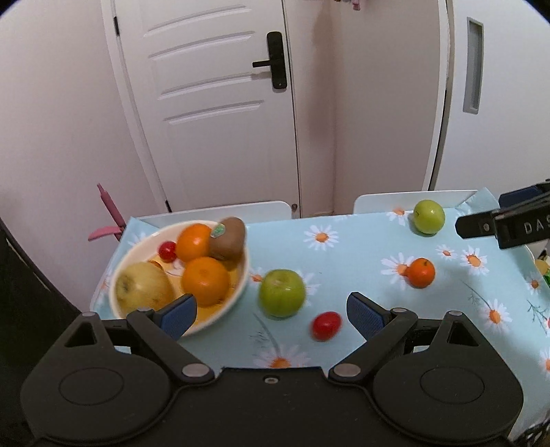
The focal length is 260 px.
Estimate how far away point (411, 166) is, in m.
0.50
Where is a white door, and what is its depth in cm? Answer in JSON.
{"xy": [210, 103], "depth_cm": 105.6}
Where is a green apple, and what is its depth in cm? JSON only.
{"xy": [282, 292], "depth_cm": 26.4}
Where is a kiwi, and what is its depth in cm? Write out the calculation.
Position in the image: (229, 237)
Endpoints: (209, 239), (244, 239)
Apparent size = 244 - 209 = 35 px
Actual size ≈ 4.3 cm
Depth = focal length * actual size / apparent size = 260 * 4.3 / 35 = 31.9 cm
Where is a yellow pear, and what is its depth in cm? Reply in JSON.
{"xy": [143, 287], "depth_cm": 25.5}
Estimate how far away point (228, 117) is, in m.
1.11
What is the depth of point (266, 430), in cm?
4.2
